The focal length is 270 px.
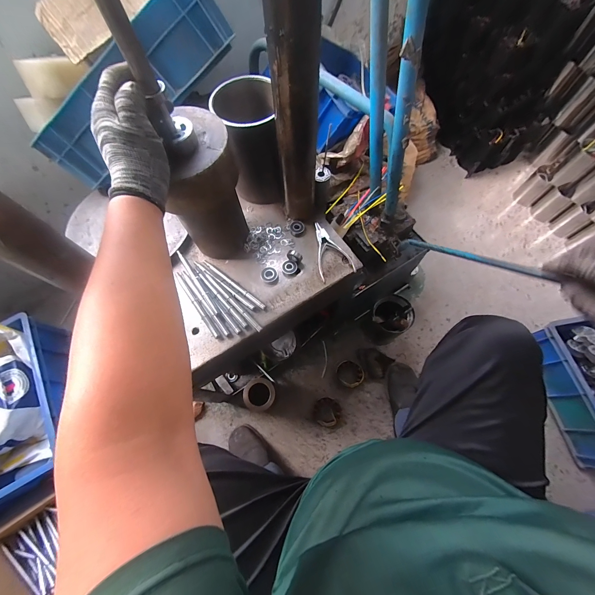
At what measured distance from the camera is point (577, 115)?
1.023m

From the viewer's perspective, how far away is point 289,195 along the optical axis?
529 millimetres

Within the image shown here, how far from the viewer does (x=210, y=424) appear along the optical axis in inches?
32.79

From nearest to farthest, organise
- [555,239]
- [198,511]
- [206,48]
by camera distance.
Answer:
[198,511]
[206,48]
[555,239]

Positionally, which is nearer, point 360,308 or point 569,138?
point 360,308

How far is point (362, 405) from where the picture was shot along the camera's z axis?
83.4cm

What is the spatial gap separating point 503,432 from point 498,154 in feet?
3.929

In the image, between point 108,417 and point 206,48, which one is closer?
point 108,417

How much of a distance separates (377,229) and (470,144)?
31.13 inches

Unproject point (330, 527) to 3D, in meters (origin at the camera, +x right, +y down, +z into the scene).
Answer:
(0.039, 0.271, 0.318)

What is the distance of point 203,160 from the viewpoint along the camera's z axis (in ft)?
1.196

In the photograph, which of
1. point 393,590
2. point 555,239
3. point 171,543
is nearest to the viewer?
point 171,543

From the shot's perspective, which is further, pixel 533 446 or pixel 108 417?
pixel 533 446

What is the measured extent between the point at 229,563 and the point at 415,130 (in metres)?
1.377

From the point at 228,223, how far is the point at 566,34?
1344mm

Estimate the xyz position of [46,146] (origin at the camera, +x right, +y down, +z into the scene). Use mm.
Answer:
(-479, -289, 515)

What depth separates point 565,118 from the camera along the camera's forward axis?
3.483ft

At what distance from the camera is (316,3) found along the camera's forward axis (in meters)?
0.285

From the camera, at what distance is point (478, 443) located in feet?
1.363

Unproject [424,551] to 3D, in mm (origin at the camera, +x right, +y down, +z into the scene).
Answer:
(116, 231, 245)

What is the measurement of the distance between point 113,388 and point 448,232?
46.02 inches

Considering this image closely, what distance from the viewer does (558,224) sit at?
1.029m

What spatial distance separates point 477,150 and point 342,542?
1.339m
